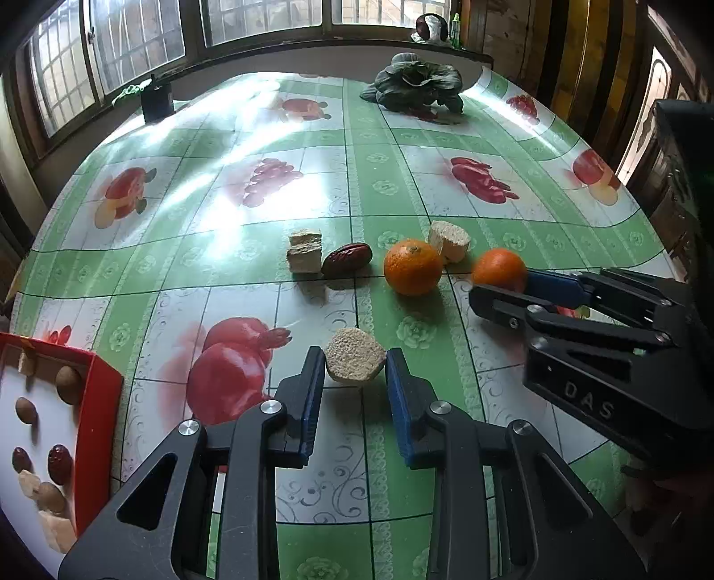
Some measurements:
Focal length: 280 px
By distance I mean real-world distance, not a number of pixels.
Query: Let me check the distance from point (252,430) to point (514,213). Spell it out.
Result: two hundred forty-nine millimetres
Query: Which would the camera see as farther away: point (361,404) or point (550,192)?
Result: point (550,192)
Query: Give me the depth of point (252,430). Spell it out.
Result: sixty-seven millimetres
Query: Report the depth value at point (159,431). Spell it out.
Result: one hundred five millimetres
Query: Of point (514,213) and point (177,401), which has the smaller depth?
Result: point (177,401)
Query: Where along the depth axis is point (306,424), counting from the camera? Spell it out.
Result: seventy-four millimetres
